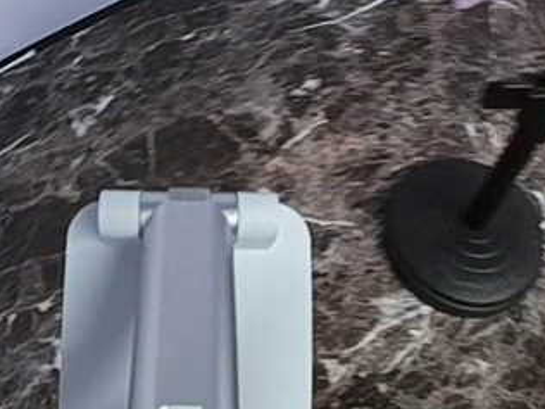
the empty grey folding phone stand at (x=183, y=371) further from lens than the spot at pixel (x=54, y=133)
(Y/N)
N.
Could you tell me how far apart the empty grey folding phone stand at (x=183, y=371) and the spot at pixel (x=78, y=190) really are, in inches? Reply in plain English.
Straight-line distance, the empty grey folding phone stand at (x=183, y=371) to the spot at pixel (x=78, y=190): 11.6 inches.
What's the distance from my viewpoint to the spot at pixel (x=78, y=190), in inches? Reply in plain English.
The estimated depth of the spot at pixel (x=78, y=190) from the camera is 15.0 inches.
Could you estimate how far the spot at pixel (x=223, y=132) is from the camera, in inches? Reply in plain English.
The camera sees the spot at pixel (x=223, y=132) at a depth of 16.4 inches.
Give the depth of the spot at pixel (x=202, y=75) relative to the camera. [inches] Reply in plain English.
In camera coordinates, the spot at pixel (x=202, y=75) has a depth of 17.6 inches.
Need the farther of the spot at pixel (x=504, y=152) and the spot at pixel (x=337, y=239) from the camera. Reply in plain English.
Of the spot at pixel (x=504, y=152) and the spot at pixel (x=337, y=239), the one farther from the camera is the spot at pixel (x=337, y=239).
